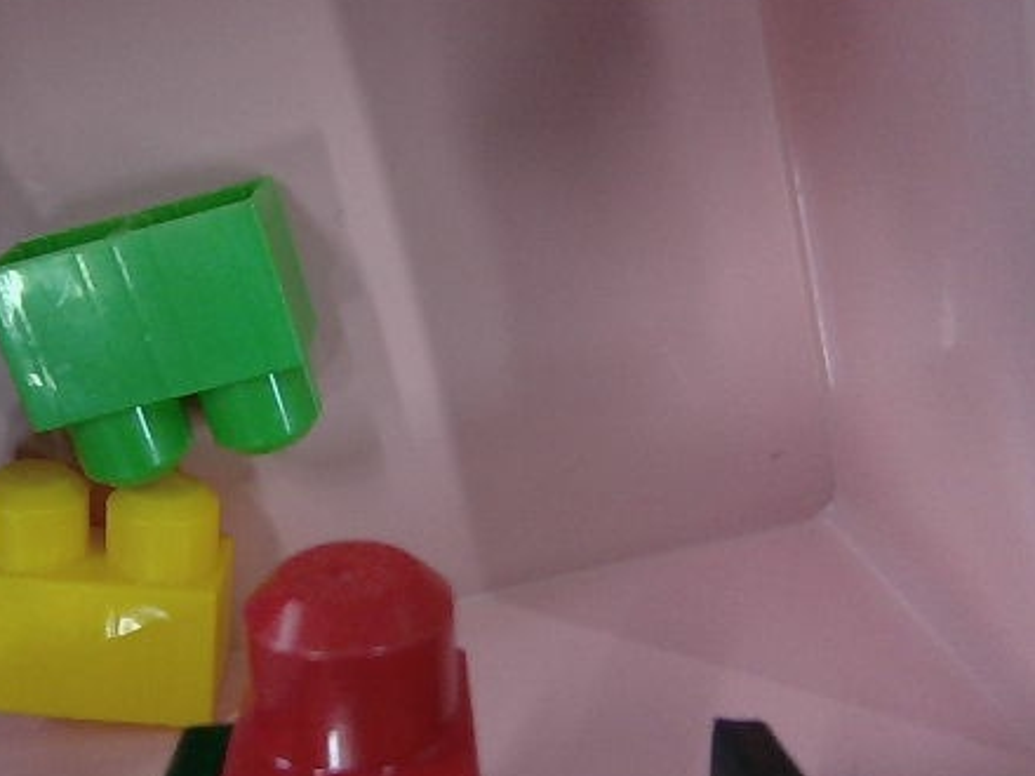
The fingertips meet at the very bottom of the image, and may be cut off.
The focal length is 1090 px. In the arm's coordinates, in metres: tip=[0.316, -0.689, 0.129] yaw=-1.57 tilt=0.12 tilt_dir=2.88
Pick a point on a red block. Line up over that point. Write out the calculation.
Red block: at (349, 753)
Where the gripper would land: (471, 772)
Gap right in the image: about -0.017 m
Gap up in the image: about 0.012 m
Image right, in the arm's axes = (cos(yaw), sin(yaw)) = (cos(-1.57), sin(-1.57)) = (0.001, -1.000)
Image up, in the arm's axes = (-sin(yaw), cos(yaw)) = (1.000, 0.001)
Move = gap right * image right + gap up * image up = -0.017 * (0.001, -1.000) + 0.012 * (1.000, 0.001) = (0.012, 0.017) m
Goal = tip + move = (0.316, -0.689) + (0.012, 0.017) = (0.328, -0.672) m
Distance to move = sqrt(0.012^2 + 0.017^2) = 0.021 m
Lined up before the move (within 0.02 m)? 0.021 >= 0.02, so no
